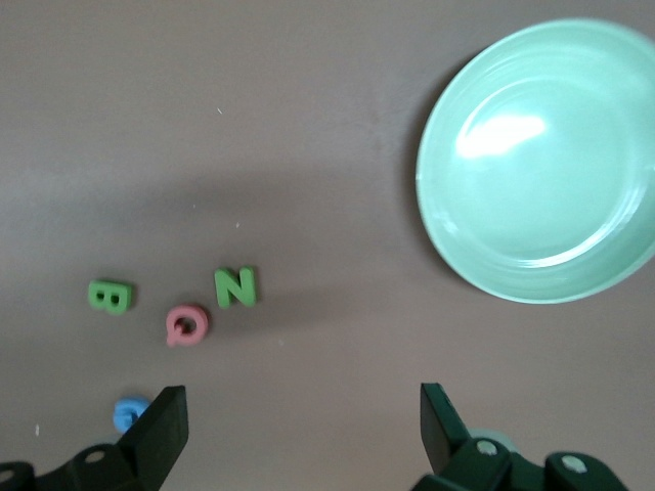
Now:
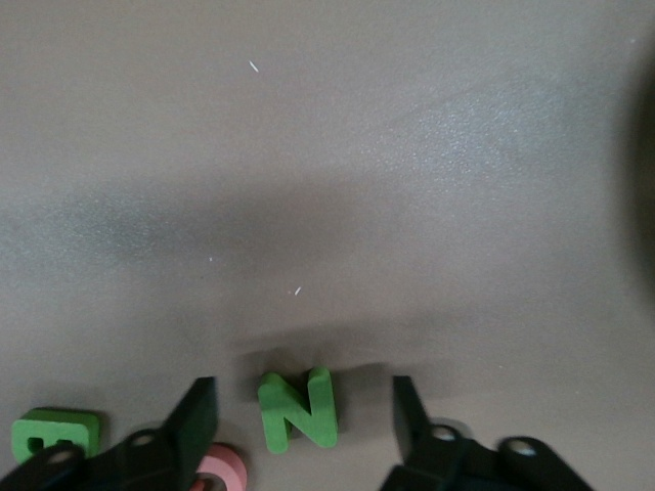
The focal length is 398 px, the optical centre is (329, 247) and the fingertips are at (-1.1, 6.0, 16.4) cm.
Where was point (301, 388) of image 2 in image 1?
[237, 275]
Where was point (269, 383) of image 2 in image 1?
[221, 271]
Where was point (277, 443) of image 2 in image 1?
[224, 302]
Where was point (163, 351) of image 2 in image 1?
[167, 253]
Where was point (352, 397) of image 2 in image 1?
[266, 282]
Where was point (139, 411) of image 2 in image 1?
[152, 284]
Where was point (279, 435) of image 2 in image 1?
[225, 298]
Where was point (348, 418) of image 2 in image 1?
[262, 293]
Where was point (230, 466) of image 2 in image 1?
[198, 313]
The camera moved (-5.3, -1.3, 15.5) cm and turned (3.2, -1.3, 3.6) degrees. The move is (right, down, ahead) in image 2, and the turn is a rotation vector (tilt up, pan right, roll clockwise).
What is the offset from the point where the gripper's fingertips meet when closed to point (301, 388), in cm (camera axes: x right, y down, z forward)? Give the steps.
In image 1: (237, 275)
Lens distortion: small
Without the rotation = (237, 275) rotated by (-3.2, 1.3, -3.6) degrees = (249, 303)
Parallax in y = 303 - 388 = -85 px
Pixels from centre = 303 - 247 = 56 px
Depth = (focal length * move down - pixels from centre * move ahead) / parallax = (398 * (-1.3) - 56 * 15.5) / (-85) = (-517.4 - 868) / (-85) = -1385.4 / (-85) = 16.3 cm
Right of the camera = (x - centre x) * depth / focal length = (301 - 329) * 16.3 / 398 = -1.1 cm
Down from the camera = (y - centre y) * depth / focal length = (388 - 247) * 16.3 / 398 = 5.8 cm
From the fingertips = (right, down, depth) - fingertips = (-1.1, 5.8, 16.3) - (-1.1, 6.0, 16.4) = (0.0, -0.2, -0.1) cm
Between the fingers? yes
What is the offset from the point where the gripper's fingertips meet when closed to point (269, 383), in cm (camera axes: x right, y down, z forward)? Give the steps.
In image 1: (221, 271)
Lens distortion: small
Without the rotation = (221, 271) rotated by (-3.2, 1.3, -3.6) degrees = (232, 300)
Parallax in y = 300 - 383 = -83 px
Pixels from centre = 300 - 247 = 53 px
Depth = (focal length * move down - pixels from centre * move ahead) / parallax = (398 * (-1.3) - 53 * 15.5) / (-83) = (-517.4 - 821.5) / (-83) = -1338.9 / (-83) = 16.1 cm
Right of the camera = (x - centre x) * depth / focal length = (269 - 329) * 16.1 / 398 = -2.4 cm
Down from the camera = (y - centre y) * depth / focal length = (383 - 247) * 16.1 / 398 = 5.5 cm
From the fingertips = (right, down, depth) - fingertips = (-2.4, 5.5, 16.1) - (-1.1, 6.0, 16.4) = (-1.3, -0.5, -0.3) cm
Between the fingers? yes
